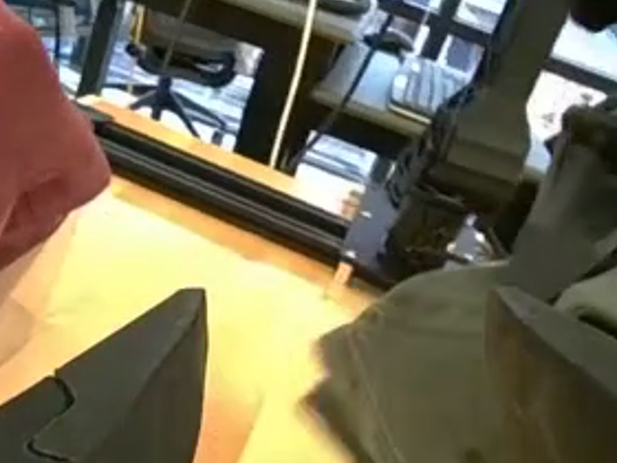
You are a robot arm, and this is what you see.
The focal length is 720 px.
Checking: how far is the spot at (102, 49) from my camera right now? No need to be exact.
approx. 85 inches
How far away does the spot at (172, 329) sit from the point where this was shot? No need to be exact.
approx. 3 inches
Length of the straight line joining the spot at (325, 214) and the spot at (102, 49)? No need to be exact.
approx. 67 inches
how far between the spot at (529, 349) and the spot at (7, 431)
No need to be exact.
approx. 2 inches
Which is the more distant of the spot at (325, 214) and the spot at (549, 25)?
the spot at (325, 214)
What depth would a depth sensor at the camera report for the spot at (426, 100)? No need to be exact.
approx. 40 inches
